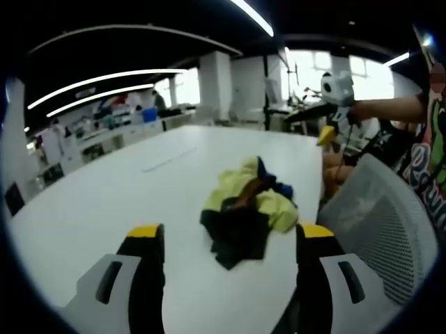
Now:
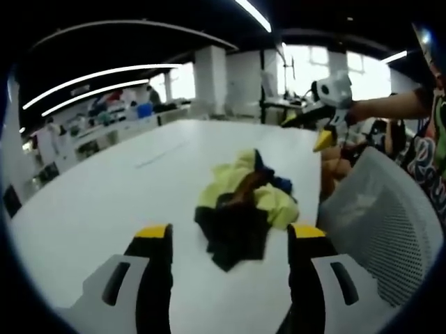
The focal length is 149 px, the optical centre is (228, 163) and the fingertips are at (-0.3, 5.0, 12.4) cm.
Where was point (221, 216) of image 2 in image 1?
[225, 218]
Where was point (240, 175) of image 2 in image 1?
[243, 181]
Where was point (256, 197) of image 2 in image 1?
[258, 202]
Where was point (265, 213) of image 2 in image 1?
[266, 217]
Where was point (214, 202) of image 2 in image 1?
[219, 206]
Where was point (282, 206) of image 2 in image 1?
[283, 210]
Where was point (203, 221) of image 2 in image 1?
[208, 223]
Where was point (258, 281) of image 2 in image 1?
[258, 280]
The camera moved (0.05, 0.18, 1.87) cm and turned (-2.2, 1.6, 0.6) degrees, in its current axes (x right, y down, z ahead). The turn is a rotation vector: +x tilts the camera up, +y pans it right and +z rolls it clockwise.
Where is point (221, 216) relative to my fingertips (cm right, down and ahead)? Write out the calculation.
In image 1: (225, 218)
Lens distortion: small
Without the rotation = (225, 218) rotated by (2.2, -1.6, -0.6) degrees = (221, 212)
Parallax in y = 212 - 216 = -4 px, too small to triangulate
Depth by eye ≈ 21.5 cm
Right of the camera ≈ -1.2 cm
Down from the camera ≈ 7.9 cm
From the fingertips = (right, down, depth) - fingertips = (-1.2, 7.9, 21.5) - (-0.3, 5.0, 12.4) = (-0.9, 2.9, 9.1) cm
Between the fingers? no
